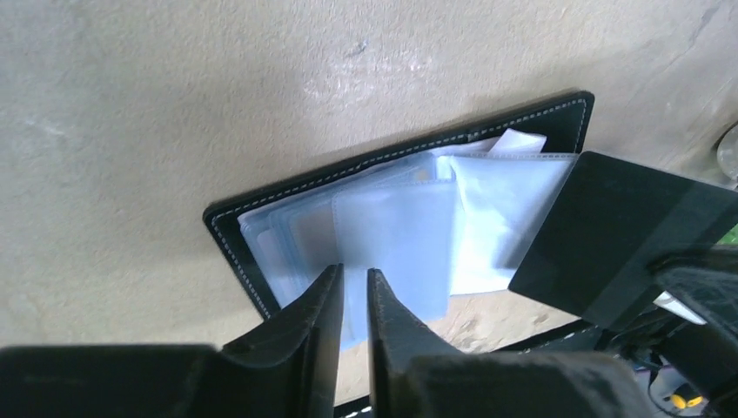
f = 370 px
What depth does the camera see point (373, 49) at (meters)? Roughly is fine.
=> 0.12 meters.
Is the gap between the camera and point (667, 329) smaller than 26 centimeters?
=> No.
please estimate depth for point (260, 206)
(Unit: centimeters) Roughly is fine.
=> 13 centimeters.
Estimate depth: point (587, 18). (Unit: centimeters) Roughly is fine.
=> 14 centimeters.
